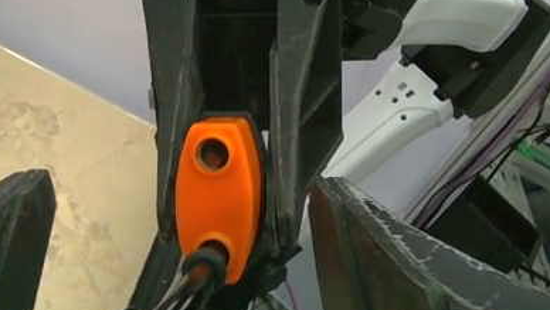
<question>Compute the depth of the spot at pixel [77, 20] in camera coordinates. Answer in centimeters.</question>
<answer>82.6 centimetres from the camera.</answer>
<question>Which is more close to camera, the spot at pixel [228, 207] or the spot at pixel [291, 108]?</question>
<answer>The closer one is the spot at pixel [228, 207].</answer>
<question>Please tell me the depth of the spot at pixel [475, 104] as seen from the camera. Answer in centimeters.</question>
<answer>54.5 centimetres or so.</answer>
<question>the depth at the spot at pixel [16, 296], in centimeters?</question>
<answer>11.9 centimetres.</answer>
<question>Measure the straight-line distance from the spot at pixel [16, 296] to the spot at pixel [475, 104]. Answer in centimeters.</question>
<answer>Roughly 48.6 centimetres.</answer>
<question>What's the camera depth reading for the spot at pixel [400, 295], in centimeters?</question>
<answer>8.6 centimetres from the camera.</answer>
